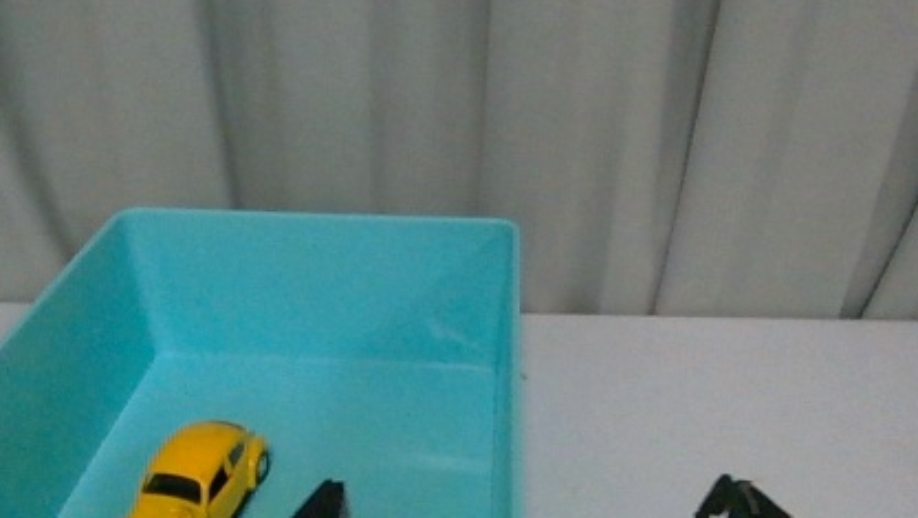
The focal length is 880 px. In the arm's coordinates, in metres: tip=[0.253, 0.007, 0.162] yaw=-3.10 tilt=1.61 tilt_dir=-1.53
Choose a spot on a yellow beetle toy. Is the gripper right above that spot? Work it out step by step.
Yellow beetle toy: at (188, 503)
Going straight down, the gripper lands: below the picture
Offset right in the picture ≈ -0.120 m
Offset up in the picture ≈ 0.232 m
Picture right, in the arm's axes = (cos(yaw), sin(yaw)) = (cos(-3.10), sin(-3.10)) = (-0.999, -0.042)
Picture up, in the arm's axes = (-sin(yaw), cos(yaw)) = (0.042, -0.999)
Move = offset right × picture right + offset up × picture up = -0.120 × (-0.999, -0.042) + 0.232 × (0.042, -0.999) = (0.130, -0.227) m
Goal = tip + move = (0.253, 0.007) + (0.130, -0.227) = (0.383, -0.220) m
Distance to move = √(0.130² + (-0.227)²) = 0.262 m
Lined up (within 0.02 m)? 0.262 ≥ 0.02, so no
